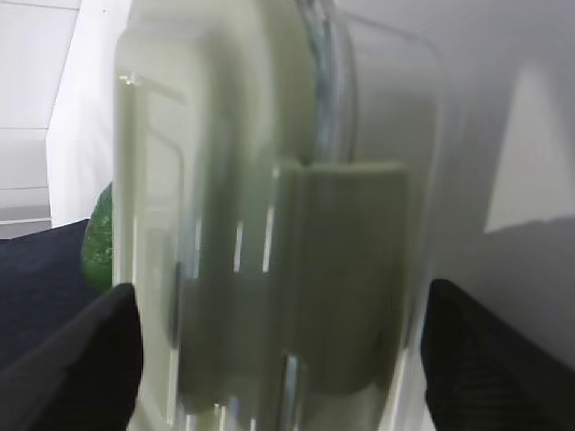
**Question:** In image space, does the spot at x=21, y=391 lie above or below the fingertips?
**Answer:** below

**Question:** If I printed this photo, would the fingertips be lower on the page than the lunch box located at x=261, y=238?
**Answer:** yes

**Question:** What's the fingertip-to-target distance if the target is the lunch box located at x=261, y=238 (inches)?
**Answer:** 1.4

